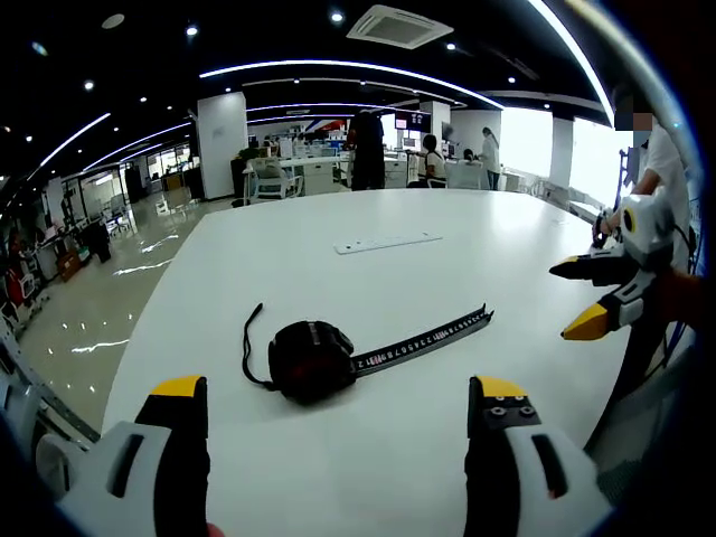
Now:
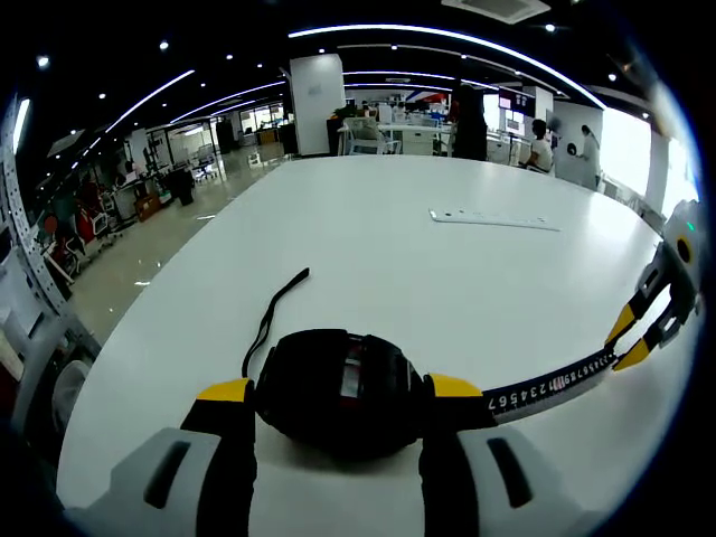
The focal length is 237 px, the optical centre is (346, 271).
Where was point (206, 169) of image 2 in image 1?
[119, 221]
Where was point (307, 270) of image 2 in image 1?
[260, 305]
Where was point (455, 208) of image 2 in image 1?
[354, 240]
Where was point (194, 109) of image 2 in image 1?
[105, 154]
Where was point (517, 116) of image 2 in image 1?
[413, 134]
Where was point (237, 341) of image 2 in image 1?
[231, 359]
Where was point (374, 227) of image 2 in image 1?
[297, 267]
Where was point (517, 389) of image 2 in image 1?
[410, 342]
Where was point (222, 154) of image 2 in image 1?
[131, 204]
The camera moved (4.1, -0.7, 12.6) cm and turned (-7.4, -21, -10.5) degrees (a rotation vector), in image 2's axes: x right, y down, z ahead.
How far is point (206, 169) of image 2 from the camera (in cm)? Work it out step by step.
Match in image 1: (119, 221)
Lens distortion: too large to triangulate
Estimated depth ≈ 415.5 cm
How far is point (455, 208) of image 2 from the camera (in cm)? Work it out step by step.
Match in image 1: (354, 240)
Lens distortion: too large to triangulate
Estimated depth ≈ 39.1 cm
